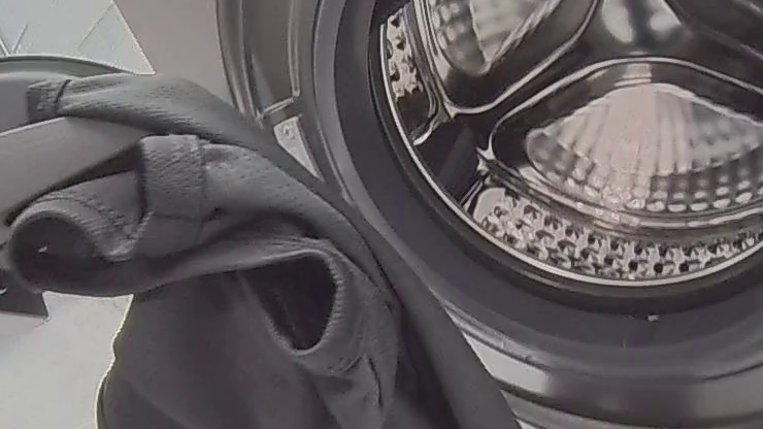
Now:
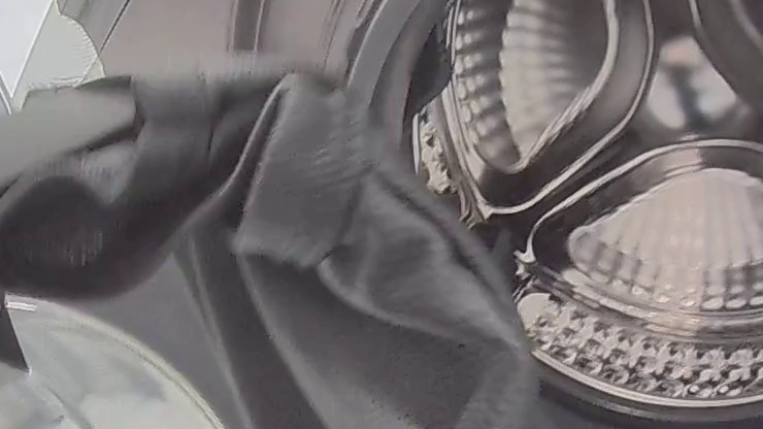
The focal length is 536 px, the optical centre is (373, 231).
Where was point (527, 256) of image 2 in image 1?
[487, 153]
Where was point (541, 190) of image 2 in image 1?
[502, 93]
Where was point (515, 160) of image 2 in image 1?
[479, 64]
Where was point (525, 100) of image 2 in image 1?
[493, 8]
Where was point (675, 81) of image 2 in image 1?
[629, 2]
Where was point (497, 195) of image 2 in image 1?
[461, 96]
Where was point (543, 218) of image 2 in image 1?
[503, 118]
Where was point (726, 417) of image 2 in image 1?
[645, 295]
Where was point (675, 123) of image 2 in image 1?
[626, 39]
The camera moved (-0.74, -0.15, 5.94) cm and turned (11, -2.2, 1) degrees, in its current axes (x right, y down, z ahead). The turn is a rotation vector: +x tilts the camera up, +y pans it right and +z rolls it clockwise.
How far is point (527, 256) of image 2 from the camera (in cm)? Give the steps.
Match in image 1: (487, 153)
Lens distortion: small
Corrected for the turn = (487, 153) rotated by (-11, 2.2, -1) degrees = (507, 254)
Parallax in x = 507 - 527 = -20 px
Pixels from centre = 507 - 373 = 134 px
Depth = (focal length * move right - pixels from centre * move ahead) / parallax = (536 * (-0.74) - 134 * 5.94) / (-20) = (-396.64 - 795.96) / (-20) = -1192.6 / (-20) = 59.6 cm
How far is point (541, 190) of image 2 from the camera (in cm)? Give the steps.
Match in image 1: (502, 93)
Lens distortion: small
Corrected for the turn = (502, 93) rotated by (-11, 2.2, -1) degrees = (518, 196)
Parallax in x = 518 - 541 = -23 px
Pixels from centre = 518 - 373 = 145 px
Depth = (focal length * move right - pixels from centre * move ahead) / parallax = (536 * (-0.74) - 145 * 5.94) / (-23) = (-396.64 - 861.3) / (-23) = -1257.94 / (-23) = 54.7 cm
